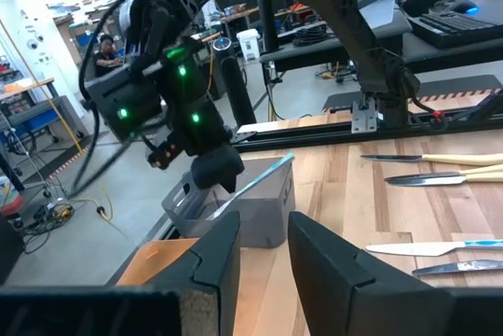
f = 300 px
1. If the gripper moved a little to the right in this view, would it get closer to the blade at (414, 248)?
yes
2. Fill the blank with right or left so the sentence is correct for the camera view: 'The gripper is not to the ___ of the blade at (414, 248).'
right
